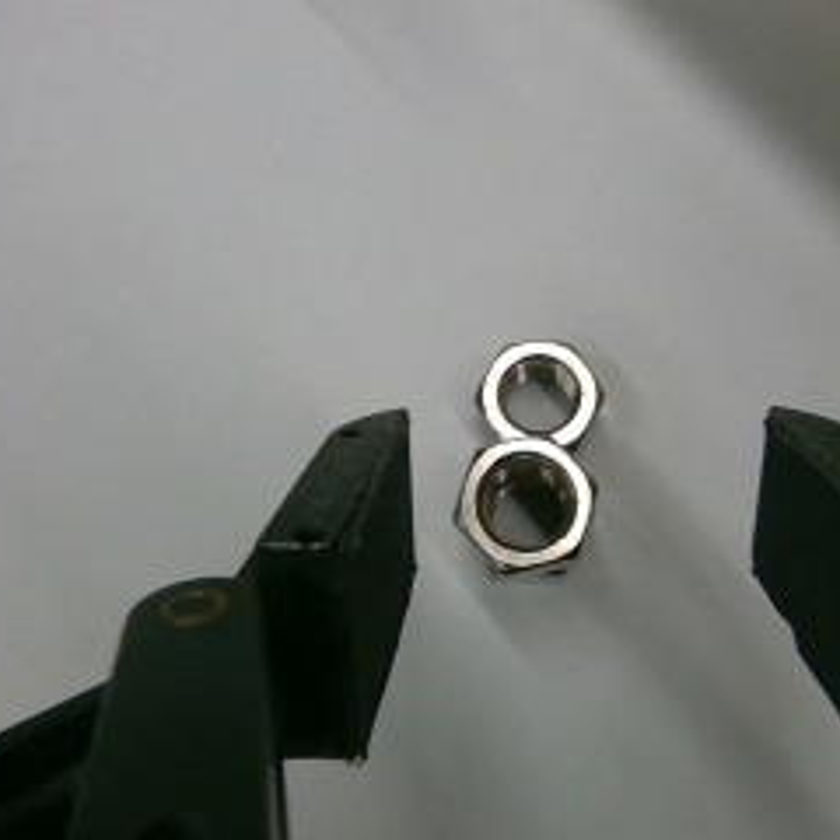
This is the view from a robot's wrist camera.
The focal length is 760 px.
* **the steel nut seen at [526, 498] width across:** 22 mm
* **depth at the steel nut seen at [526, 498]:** 141 mm
